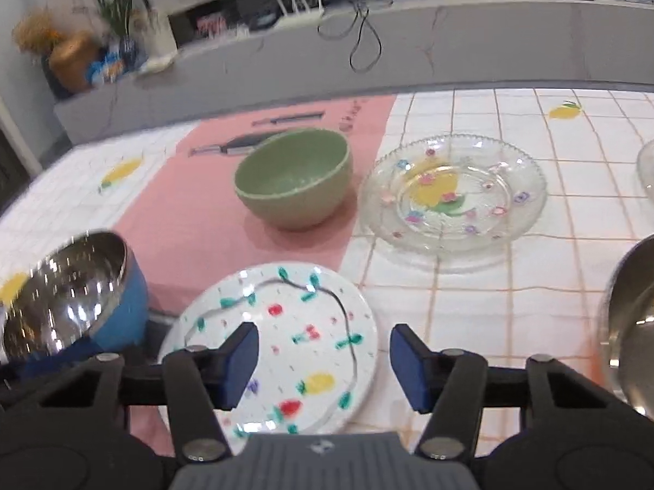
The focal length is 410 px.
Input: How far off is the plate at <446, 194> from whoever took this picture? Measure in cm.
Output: 31.4
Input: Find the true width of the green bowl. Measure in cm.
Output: 8.5
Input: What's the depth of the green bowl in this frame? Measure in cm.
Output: 34.9
